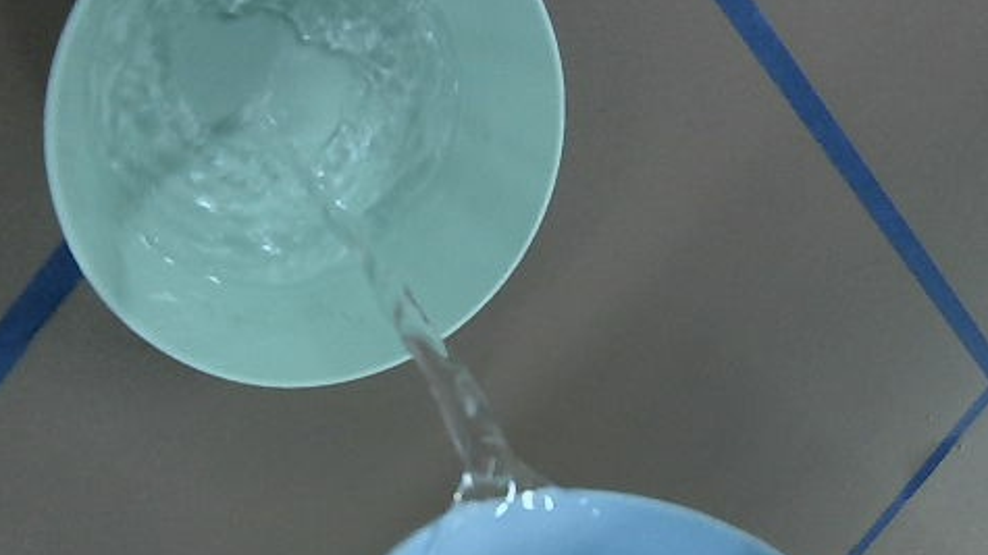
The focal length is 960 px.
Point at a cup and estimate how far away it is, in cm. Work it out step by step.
Position in the image: (315, 32)
Edge pixels: (46, 120), (562, 120)
Apparent size = 562 − 46 = 516 px
Real size ≈ 12.0 cm
Depth = focal length × real size ÷ apparent size = 960 × 12.0 ÷ 516 = 22.3 cm
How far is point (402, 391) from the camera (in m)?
0.306
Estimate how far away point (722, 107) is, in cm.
32.1
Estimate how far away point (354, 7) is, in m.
0.244
